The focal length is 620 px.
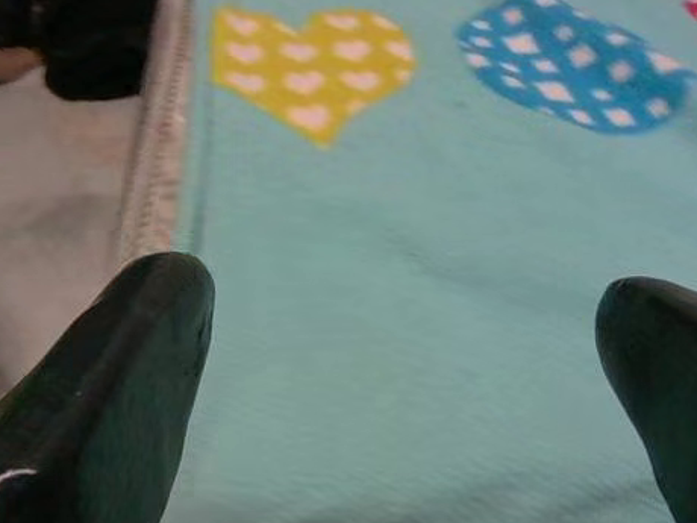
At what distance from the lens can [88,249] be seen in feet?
2.598

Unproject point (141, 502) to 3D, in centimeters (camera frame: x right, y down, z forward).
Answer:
(-2.5, 2.9, 7.4)

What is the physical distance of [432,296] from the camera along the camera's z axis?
238 mm

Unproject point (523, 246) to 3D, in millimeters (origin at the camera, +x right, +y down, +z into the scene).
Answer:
(74, -6, 254)

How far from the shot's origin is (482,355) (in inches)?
8.74

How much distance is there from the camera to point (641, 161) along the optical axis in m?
0.288

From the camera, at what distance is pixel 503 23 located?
36.4cm

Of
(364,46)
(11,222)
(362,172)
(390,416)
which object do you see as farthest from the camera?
(11,222)

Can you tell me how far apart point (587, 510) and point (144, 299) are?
0.174 m

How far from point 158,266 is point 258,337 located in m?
0.137

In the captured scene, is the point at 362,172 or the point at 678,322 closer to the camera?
the point at 678,322

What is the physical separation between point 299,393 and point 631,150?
0.202m

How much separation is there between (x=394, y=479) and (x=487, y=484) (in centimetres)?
3.0

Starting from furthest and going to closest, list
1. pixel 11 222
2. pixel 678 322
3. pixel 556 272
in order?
pixel 11 222 > pixel 556 272 > pixel 678 322

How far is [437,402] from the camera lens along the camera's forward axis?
0.211 metres

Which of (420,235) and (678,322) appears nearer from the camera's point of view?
(678,322)

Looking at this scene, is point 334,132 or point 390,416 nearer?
point 390,416

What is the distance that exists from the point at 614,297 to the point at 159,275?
0.072 metres

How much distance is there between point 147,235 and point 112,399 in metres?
0.215

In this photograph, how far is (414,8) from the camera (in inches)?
14.64

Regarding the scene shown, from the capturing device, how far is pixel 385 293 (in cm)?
23.9

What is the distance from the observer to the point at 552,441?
203 millimetres

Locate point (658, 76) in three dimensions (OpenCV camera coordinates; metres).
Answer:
(0.171, -0.102, 0.329)
